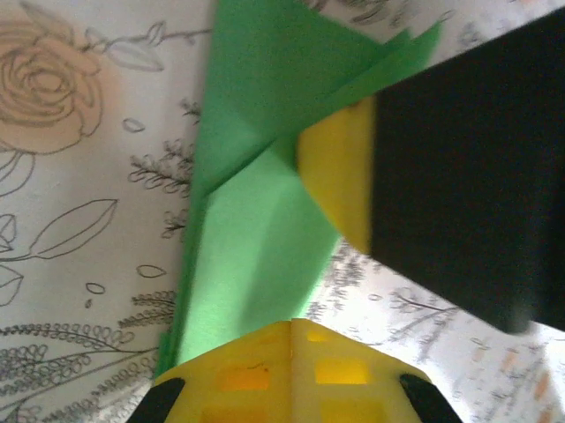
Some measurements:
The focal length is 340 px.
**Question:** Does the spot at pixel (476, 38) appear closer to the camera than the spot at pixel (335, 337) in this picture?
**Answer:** No

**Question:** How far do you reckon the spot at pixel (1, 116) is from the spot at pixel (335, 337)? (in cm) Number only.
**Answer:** 8.6

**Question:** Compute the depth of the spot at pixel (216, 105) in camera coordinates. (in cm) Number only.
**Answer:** 9.2

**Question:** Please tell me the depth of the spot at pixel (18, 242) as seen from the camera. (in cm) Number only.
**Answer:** 7.4

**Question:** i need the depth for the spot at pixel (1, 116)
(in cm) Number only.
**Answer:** 6.9

